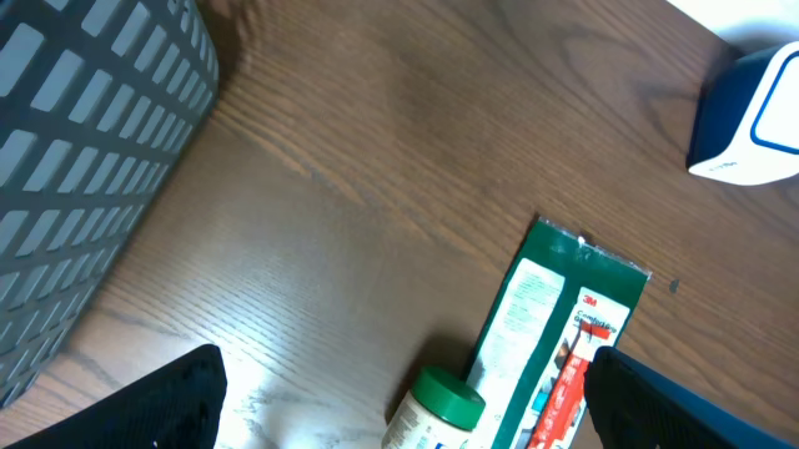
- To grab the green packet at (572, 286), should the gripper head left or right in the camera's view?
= right
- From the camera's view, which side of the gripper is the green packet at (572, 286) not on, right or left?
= left
